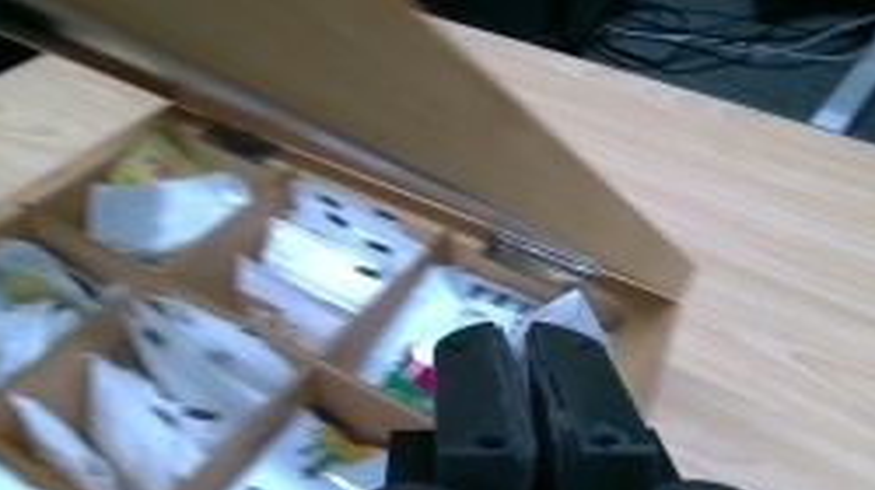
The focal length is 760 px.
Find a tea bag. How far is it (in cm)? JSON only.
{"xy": [148, 218], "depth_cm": 28.5}
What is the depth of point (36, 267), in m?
0.257
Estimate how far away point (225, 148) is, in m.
0.301
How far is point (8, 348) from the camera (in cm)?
22.8
